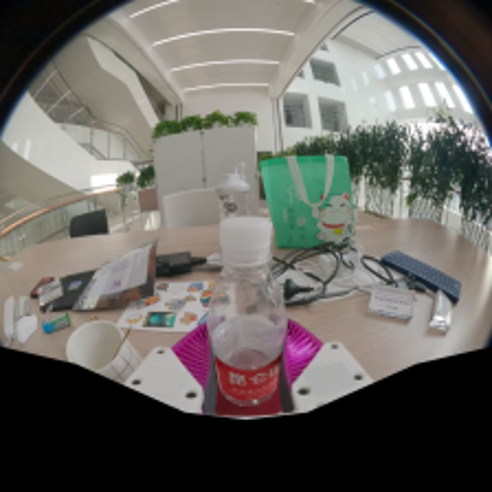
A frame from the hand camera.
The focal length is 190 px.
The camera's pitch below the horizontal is 21 degrees.
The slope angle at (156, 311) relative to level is 0 degrees.
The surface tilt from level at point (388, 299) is 3 degrees.
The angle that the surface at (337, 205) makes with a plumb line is 6 degrees.
